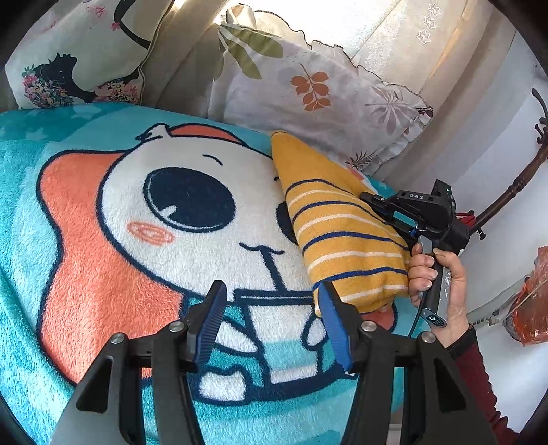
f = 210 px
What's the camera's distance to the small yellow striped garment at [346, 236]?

196mm.

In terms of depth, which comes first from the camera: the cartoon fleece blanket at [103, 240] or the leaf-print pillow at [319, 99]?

The cartoon fleece blanket.

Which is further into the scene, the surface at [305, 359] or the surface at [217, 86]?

The surface at [217, 86].

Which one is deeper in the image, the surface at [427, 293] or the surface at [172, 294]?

The surface at [427, 293].

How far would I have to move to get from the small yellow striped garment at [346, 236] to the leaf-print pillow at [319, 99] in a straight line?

257mm.

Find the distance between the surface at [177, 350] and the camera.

61mm.

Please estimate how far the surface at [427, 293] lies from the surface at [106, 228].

341mm.

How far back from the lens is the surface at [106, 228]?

152mm.

